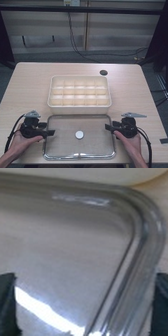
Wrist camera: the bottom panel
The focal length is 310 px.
At what distance from the camera does pixel (76, 312) appear?
[1] 6.1 centimetres
[2] 12.2 centimetres
[3] 24.2 centimetres
Answer:
2
How far is pixel (43, 177) from me, looking through this camera?
[1] 10.5 centimetres
[2] 6.6 centimetres
[3] 4.1 centimetres
[4] 16.8 centimetres
Answer:
4
I need to know: is pixel (158, 263) over 20 centimetres from the camera?
[1] Yes
[2] No
Answer:
2
Tell me how far into the scene pixel (55, 302) sits, measured from the camera.
[1] 19.7 centimetres
[2] 30.7 centimetres
[3] 12.7 centimetres
[4] 47.6 centimetres
Answer:
3
What's the distance between pixel (49, 323) and pixel (71, 249)?
[1] 10.1 centimetres
[2] 6.0 centimetres
[3] 16.9 centimetres
[4] 3.6 centimetres
Answer:
4
Pixel (49, 323) is how far from the camera?
[1] 12.2 centimetres
[2] 59.0 centimetres
[3] 26.8 centimetres
[4] 129.9 centimetres
Answer:
1
